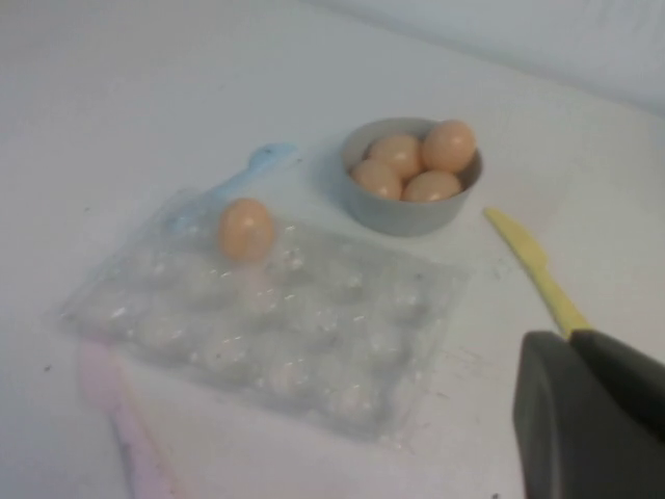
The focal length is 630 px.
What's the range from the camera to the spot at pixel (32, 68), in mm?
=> about 714 mm
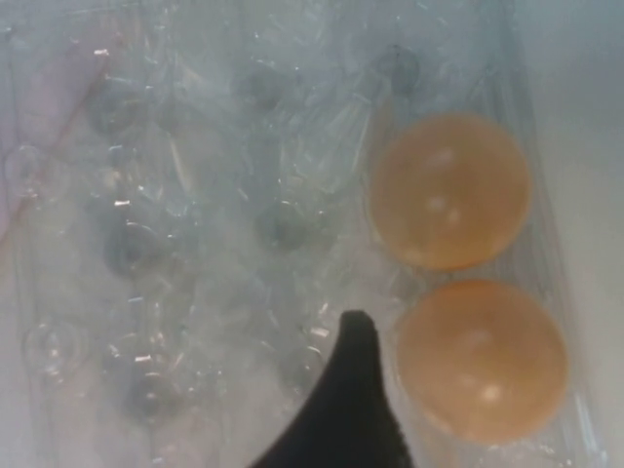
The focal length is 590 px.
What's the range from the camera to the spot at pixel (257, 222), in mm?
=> about 199 mm
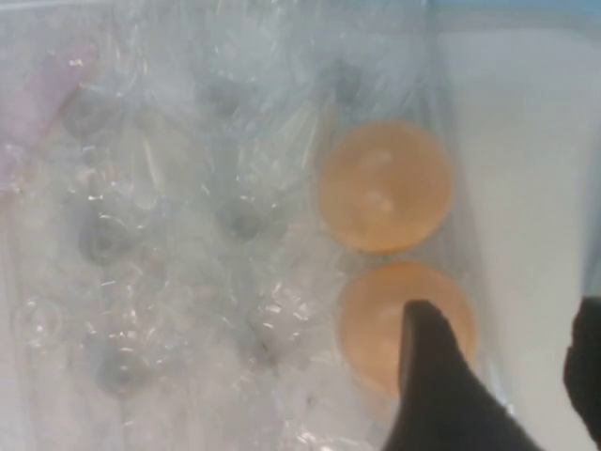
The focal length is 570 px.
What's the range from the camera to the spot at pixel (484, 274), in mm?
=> about 224 mm
